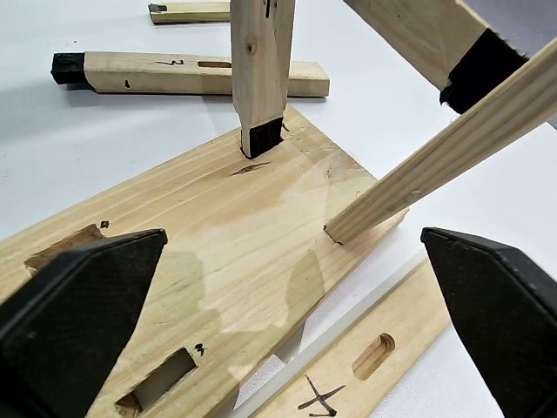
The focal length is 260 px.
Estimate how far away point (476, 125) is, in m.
0.099
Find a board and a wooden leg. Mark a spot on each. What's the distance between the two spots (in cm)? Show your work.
Board: at (250, 260), depth ≈ 16.5 cm
Wooden leg: at (262, 22), depth ≈ 15.0 cm
Gap across the image ≈ 13.8 cm
Depth gap = 16.5 − 15.0 = 1.5 cm
Distance = √(gap across the image² + depth gap²) = √(13.8² + 1.5²) = 13.9 cm
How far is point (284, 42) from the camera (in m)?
0.166
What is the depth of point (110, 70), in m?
0.233
